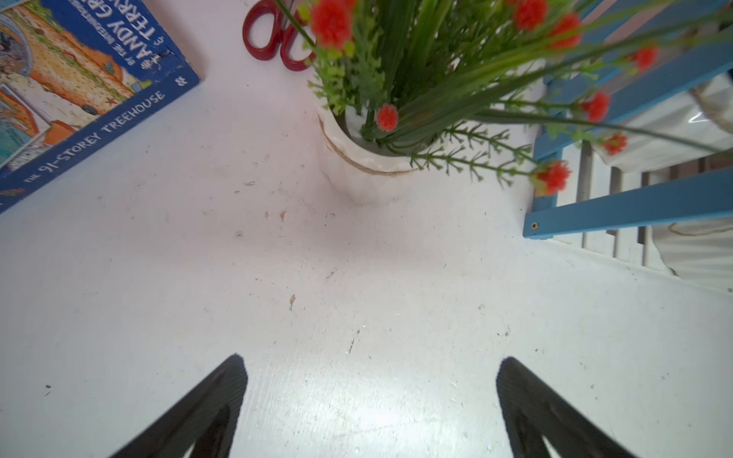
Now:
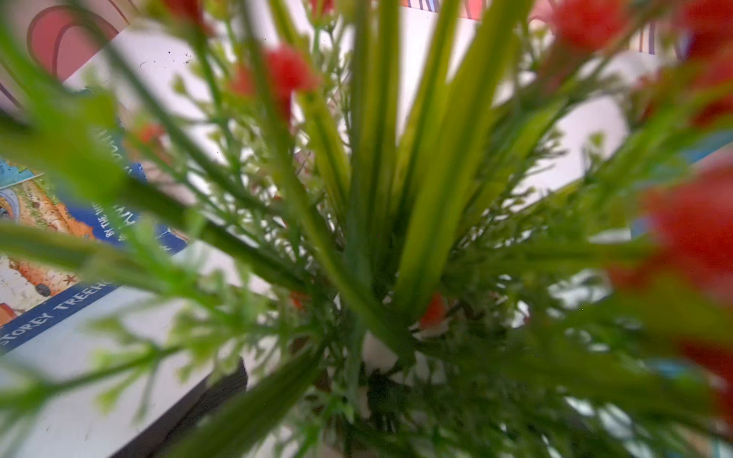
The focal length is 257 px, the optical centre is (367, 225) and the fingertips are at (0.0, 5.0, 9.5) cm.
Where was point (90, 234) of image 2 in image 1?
[111, 62]
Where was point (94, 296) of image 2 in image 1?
[132, 121]
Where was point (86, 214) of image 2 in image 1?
[99, 43]
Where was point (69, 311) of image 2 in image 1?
[112, 134]
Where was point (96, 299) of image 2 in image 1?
[136, 124]
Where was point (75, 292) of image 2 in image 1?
[117, 114]
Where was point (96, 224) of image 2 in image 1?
[113, 52]
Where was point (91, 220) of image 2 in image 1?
[106, 49]
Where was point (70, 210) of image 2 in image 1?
[79, 38]
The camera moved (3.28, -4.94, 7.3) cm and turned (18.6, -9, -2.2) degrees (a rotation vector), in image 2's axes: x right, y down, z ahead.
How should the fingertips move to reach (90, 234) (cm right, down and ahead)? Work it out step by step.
Same point in image 1: (111, 62)
Lens distortion: small
Without the rotation = (111, 62) rotated by (-18.6, 9, 2.2) degrees = (209, 167)
Shift in x = 209 - 90 = 119 px
Pixels from centre = 209 - 367 = -158 px
Depth = (focal length * move right - pixels from centre * move ahead) / shift = (257 * 3.28 - (-158) * 7.3) / 119 = (842.96 - (-1153.4)) / 119 = 1996.36 / 119 = 16.8 cm
Right of the camera = (x - centre x) * depth / focal length = (90 - 367) * 16.8 / 257 = -18.1 cm
Down from the camera = (y - centre y) * depth / focal length = (234 - 225) * 16.8 / 257 = 0.6 cm
Offset = (right, down, depth) - fingertips = (-18.1, 0.6, 16.8) - (0.0, 5.0, 9.5) = (-18.1, -4.4, 7.3) cm
Between the fingers? no
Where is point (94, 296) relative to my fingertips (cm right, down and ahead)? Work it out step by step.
Same point in image 1: (132, 121)
Lens distortion: small
Without the rotation = (132, 121) rotated by (-18.6, 9, 2.2) degrees = (212, 209)
Shift in x = 212 - 94 = 118 px
Pixels from centre = 212 - 367 = -155 px
Depth = (focal length * move right - pixels from centre * move ahead) / shift = (257 * 3.28 - (-155) * 7.3) / 118 = (842.96 - (-1131.5)) / 118 = 1974.46 / 118 = 16.7 cm
Right of the camera: about -17.9 cm
Down from the camera: about 4.4 cm
Offset = (right, down, depth) - fingertips = (-17.9, 4.4, 16.7) - (0.0, 5.0, 9.5) = (-17.9, -0.6, 7.2) cm
Between the fingers? no
